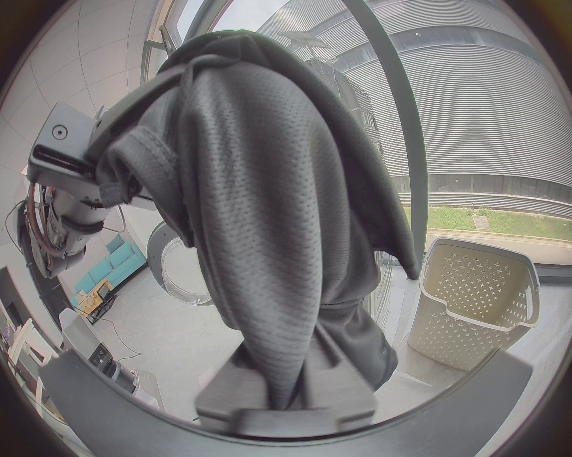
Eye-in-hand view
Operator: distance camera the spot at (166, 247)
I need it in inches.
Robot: Roughly 21 inches
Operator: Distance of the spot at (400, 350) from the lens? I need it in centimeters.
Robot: Roughly 37 centimeters
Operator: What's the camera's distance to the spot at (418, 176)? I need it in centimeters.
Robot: Roughly 37 centimeters
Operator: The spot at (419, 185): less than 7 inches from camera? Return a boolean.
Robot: False
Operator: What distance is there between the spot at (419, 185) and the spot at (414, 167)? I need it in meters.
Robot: Roughly 0.06 meters
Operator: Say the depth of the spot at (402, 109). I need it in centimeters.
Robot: Roughly 31 centimeters
